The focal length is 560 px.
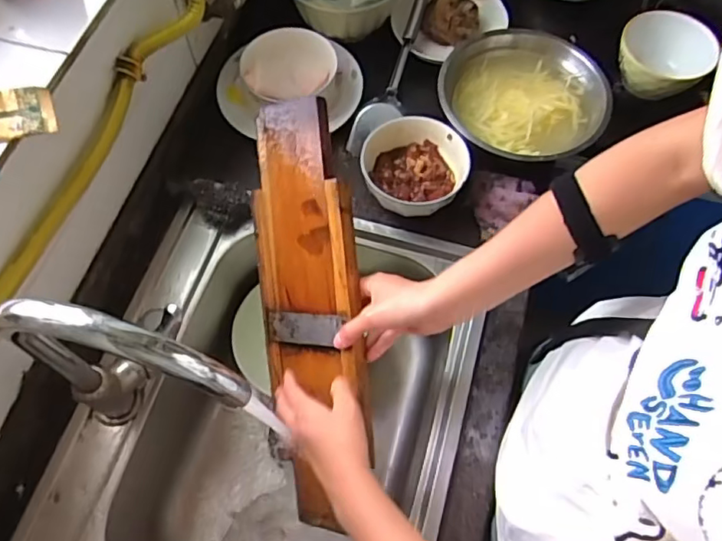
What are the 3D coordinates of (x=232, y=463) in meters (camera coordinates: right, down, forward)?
(-0.189, 0.285, 0.810)

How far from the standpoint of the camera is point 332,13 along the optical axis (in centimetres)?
83.8

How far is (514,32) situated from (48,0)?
608mm

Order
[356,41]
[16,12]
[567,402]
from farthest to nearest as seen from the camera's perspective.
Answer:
1. [356,41]
2. [16,12]
3. [567,402]

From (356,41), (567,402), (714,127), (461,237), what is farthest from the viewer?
(356,41)

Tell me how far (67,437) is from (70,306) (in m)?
0.365

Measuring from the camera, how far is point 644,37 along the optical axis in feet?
2.733

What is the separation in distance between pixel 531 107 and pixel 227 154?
1.484 feet

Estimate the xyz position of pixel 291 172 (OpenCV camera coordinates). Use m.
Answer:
(-0.073, -0.102, 0.584)

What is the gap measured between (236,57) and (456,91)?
0.352 meters

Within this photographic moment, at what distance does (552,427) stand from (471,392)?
15.7 centimetres

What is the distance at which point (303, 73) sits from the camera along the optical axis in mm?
841

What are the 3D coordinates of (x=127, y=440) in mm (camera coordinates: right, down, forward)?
(-277, 202, 651)

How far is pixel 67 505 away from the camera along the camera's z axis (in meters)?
0.606

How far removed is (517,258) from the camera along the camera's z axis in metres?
0.467

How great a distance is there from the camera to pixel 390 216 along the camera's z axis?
766mm

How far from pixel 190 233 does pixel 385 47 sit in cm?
44.4

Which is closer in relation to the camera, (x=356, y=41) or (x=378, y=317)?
(x=378, y=317)

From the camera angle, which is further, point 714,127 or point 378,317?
point 378,317

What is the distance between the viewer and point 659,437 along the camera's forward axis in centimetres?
31.3

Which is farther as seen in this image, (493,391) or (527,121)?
(527,121)

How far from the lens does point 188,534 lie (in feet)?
2.439

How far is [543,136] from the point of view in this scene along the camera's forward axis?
30.94 inches
